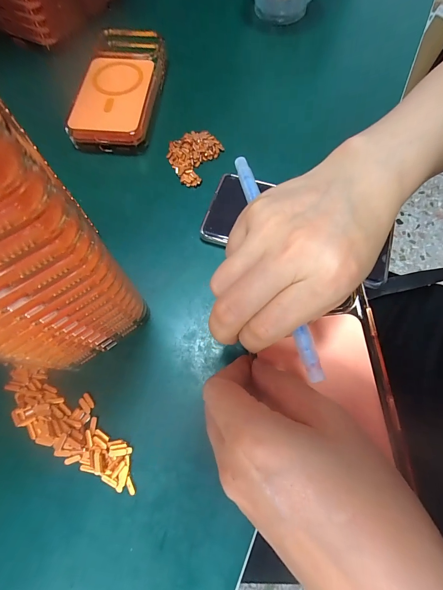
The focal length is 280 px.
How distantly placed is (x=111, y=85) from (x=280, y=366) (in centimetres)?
33.2

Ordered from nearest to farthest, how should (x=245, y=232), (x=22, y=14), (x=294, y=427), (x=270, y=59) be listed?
(x=294, y=427)
(x=245, y=232)
(x=22, y=14)
(x=270, y=59)

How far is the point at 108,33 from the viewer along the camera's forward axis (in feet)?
1.09

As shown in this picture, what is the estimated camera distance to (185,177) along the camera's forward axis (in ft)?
0.92

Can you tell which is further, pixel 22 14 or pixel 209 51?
pixel 209 51

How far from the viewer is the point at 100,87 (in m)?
0.30

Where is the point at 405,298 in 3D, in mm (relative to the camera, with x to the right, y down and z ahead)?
(252, 4, 386)

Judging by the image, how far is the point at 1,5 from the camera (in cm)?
32.5

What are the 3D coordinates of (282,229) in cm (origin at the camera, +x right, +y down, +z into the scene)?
(3.0, -3.2, 13.9)

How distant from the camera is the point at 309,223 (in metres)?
0.14

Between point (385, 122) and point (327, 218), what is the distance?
0.348 feet

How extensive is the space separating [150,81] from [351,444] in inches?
14.80

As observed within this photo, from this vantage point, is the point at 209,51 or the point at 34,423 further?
the point at 209,51

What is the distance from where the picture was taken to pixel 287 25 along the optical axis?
14.96 inches

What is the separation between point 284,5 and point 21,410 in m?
0.53

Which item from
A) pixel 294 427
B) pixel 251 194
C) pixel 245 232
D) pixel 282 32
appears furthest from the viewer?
pixel 282 32

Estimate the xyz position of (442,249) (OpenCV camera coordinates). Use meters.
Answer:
(0.900, -0.186, 1.150)

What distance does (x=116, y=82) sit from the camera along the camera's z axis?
300mm

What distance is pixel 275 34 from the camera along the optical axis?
388 mm

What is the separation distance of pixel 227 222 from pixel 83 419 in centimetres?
19.5

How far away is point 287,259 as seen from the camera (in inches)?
5.16

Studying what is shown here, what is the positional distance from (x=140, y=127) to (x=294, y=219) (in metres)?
0.23
